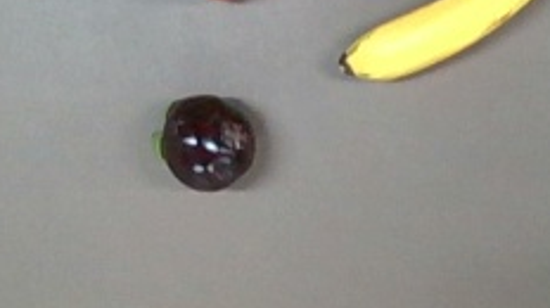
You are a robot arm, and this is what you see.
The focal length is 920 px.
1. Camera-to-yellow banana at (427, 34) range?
56.3 cm.
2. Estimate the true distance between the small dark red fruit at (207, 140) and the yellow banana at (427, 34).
15.0 cm.
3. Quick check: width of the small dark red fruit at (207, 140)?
5.9 cm.
